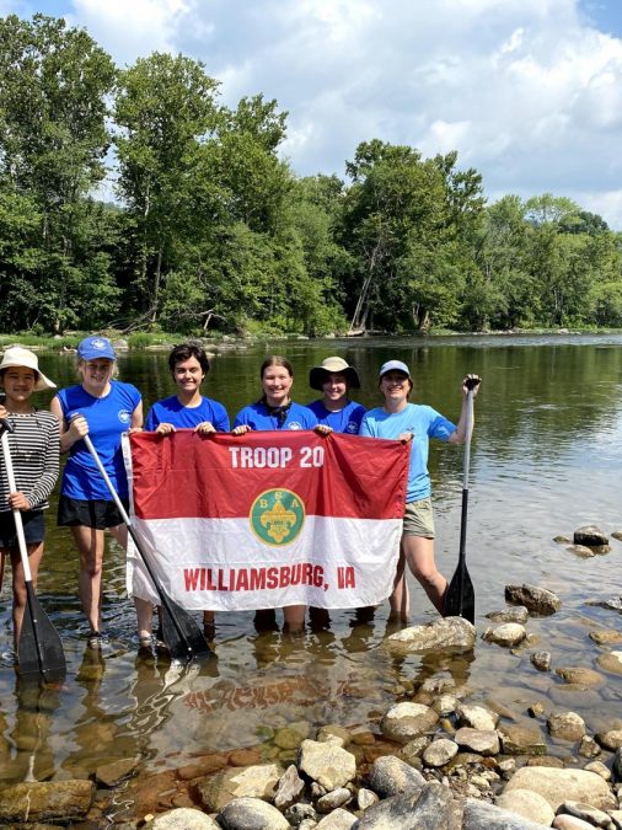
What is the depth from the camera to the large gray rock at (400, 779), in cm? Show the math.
Edges: (368, 779), (425, 779)
Actual size parallel to the image plane: about 38.5 cm
Apparent size = 425 - 368 = 57 px
Focal length: about 710 px
Distance from the camera = focal length * actual size / apparent size = 710 * 38.5 / 57 = 479.6 cm
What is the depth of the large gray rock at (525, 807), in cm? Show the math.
Edges: (497, 796), (554, 818)
Actual size parallel to the image plane: about 38.6 cm
Apparent size = sqrt((554 - 497)^2 + (818 - 796)^2) = 61 px
Distance from the camera = focal length * actual size / apparent size = 710 * 38.6 / 61 = 449.3 cm
